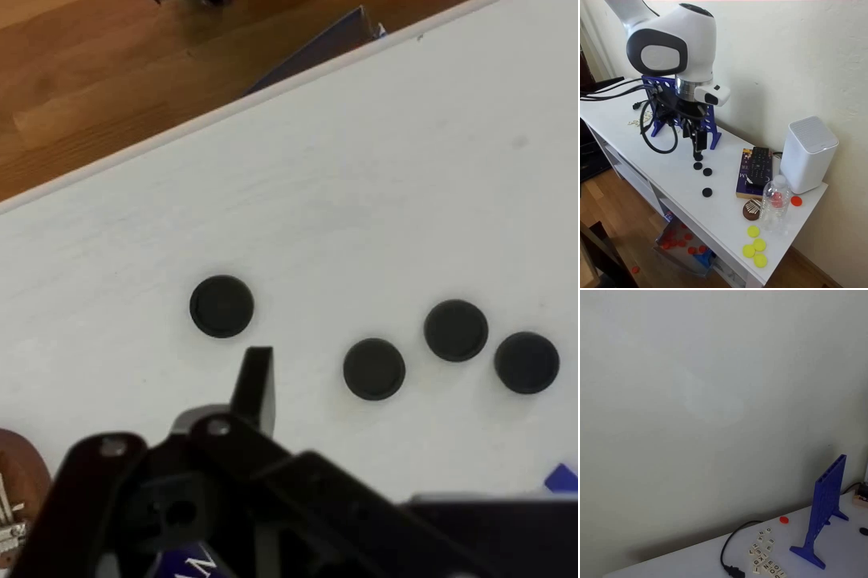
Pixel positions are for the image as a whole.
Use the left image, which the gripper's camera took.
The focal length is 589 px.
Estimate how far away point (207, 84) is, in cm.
89.3
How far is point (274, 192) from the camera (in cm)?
28.5
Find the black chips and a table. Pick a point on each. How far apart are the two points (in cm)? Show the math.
Black chips: at (455, 329), depth ≈ 28.9 cm
Table: at (328, 193), depth ≈ 28.5 cm
Gap across the image ≈ 9.1 cm
Depth gap = 28.9 − 28.5 = 0.4 cm
Straight-line distance = √(gap across the image² + depth gap²) = √(9.1² + 0.4²) = 9.1 cm
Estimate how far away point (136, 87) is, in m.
0.90
